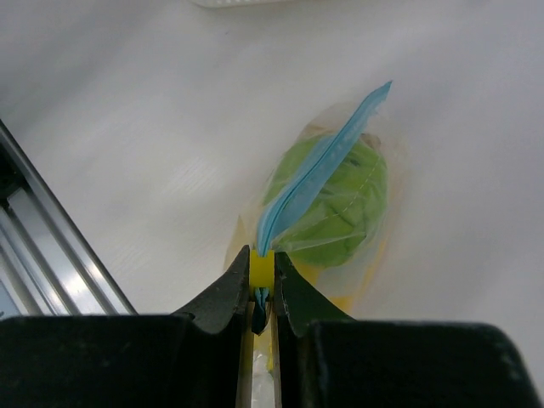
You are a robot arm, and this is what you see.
> Does the camera see the spot at pixel <275, 89> from a shorter distance than the spot at pixel <383, 376>? True or false?
false
> camera to the spot at pixel <37, 151> distance pls
I need it in m. Roughly is fine.
0.39 m
> distance the spot at pixel <275, 89> and the spot at pixel <172, 189>
I need it in m. Roughly is fine.
0.16 m
> Could you estimate how far the spot at pixel <516, 76> is from the camera? I need it in m. Roughly is fine.
0.33 m
> What's farther from the viewpoint: the spot at pixel <2, 252> or the spot at pixel <453, 309>?
the spot at pixel <2, 252>
> What's the camera's distance to the spot at pixel <172, 189>? I need it in m. Roughly is fine.
0.35 m
> Please estimate how far the spot at pixel <2, 252> lies from the spot at pixel <383, 376>. I need it in m. Roughly is fine.
0.45 m
